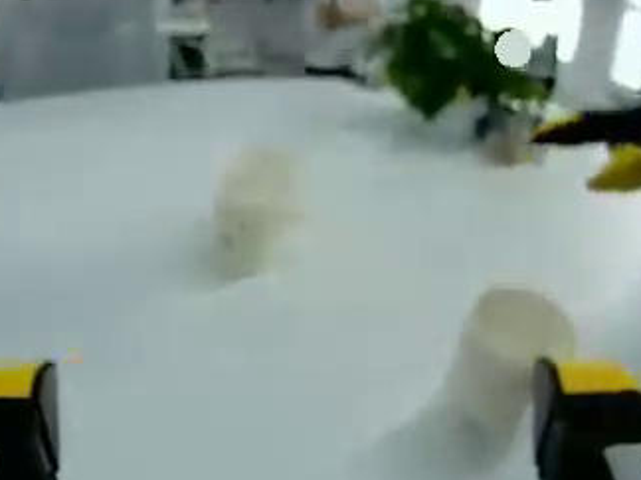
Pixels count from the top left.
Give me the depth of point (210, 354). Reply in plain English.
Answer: Close to 310 millimeters.
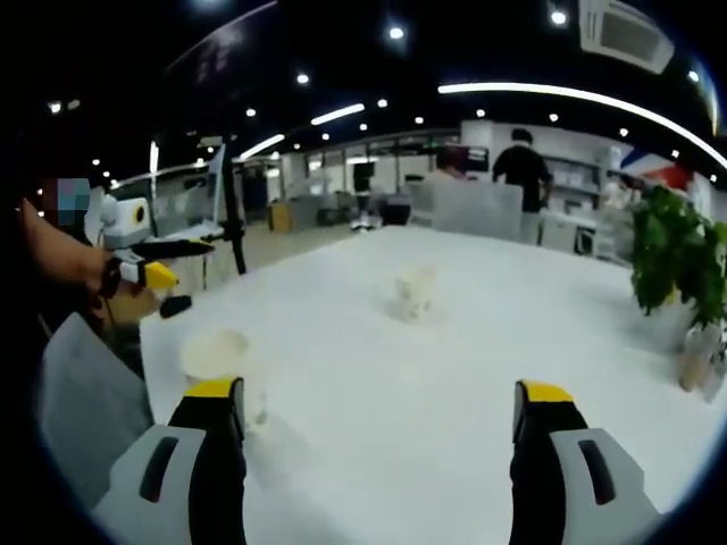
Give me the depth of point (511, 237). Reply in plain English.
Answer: Close to 942 millimeters.
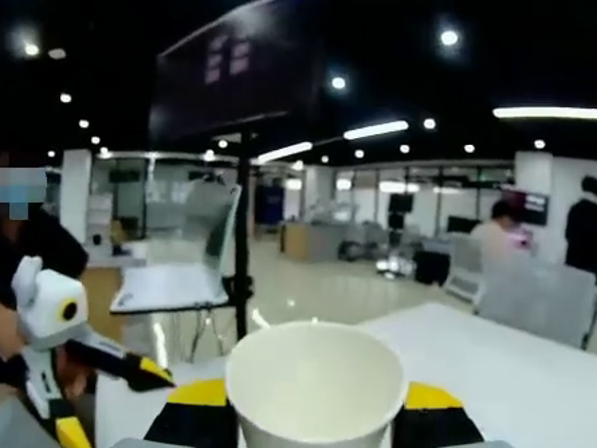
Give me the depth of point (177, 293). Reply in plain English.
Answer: Close to 601 millimeters.
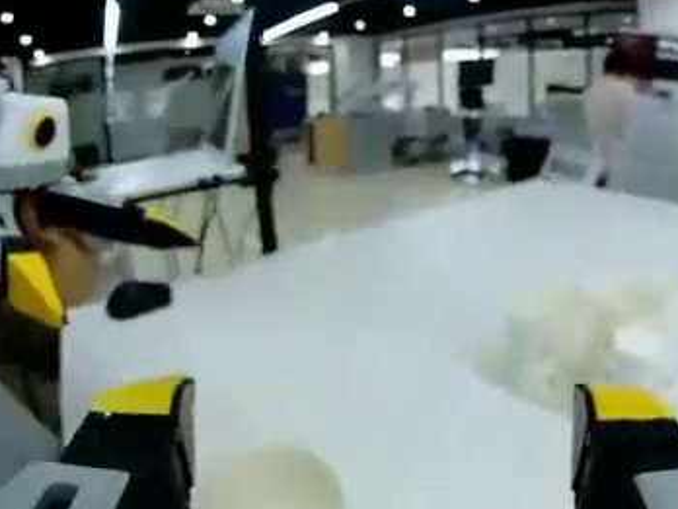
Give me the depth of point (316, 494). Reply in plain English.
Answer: Close to 250 millimeters.
